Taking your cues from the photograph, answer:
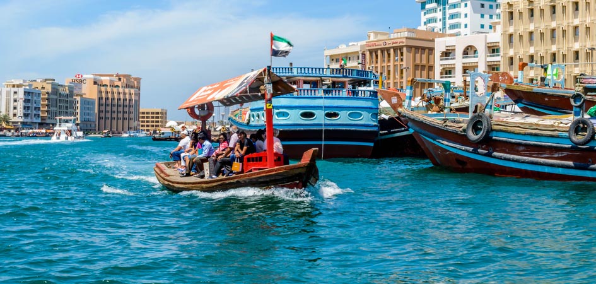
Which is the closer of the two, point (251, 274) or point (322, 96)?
point (251, 274)

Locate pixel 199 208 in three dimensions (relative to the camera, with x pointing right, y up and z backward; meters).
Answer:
(-2.31, -1.57, -16.08)

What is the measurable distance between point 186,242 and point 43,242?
2.63 m

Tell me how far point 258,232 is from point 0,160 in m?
35.1

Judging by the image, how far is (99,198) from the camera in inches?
766

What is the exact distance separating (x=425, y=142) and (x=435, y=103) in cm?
621

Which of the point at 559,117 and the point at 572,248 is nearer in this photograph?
the point at 572,248

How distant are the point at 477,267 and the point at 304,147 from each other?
22762mm

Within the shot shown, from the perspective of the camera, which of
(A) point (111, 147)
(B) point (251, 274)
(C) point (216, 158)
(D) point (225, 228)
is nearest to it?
(B) point (251, 274)

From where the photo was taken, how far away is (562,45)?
60500 millimetres

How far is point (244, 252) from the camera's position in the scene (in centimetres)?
1155

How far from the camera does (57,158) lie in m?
47.8

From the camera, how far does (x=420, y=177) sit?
23938 mm

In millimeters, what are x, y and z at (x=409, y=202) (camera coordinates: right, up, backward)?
(2825, -1540, -17297)

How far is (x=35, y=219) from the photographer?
15.4 metres

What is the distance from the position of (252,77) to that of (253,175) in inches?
97.4

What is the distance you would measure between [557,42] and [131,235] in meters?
55.8

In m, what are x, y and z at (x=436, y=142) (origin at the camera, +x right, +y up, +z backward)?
(5.21, -0.04, -25.80)

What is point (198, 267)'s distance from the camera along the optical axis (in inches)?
417

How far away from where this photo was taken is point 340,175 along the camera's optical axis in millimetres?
25438

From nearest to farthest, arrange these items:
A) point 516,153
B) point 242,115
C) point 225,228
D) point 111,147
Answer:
point 225,228 → point 516,153 → point 242,115 → point 111,147

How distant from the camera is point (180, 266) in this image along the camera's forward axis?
34.8 ft

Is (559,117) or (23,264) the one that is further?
(559,117)
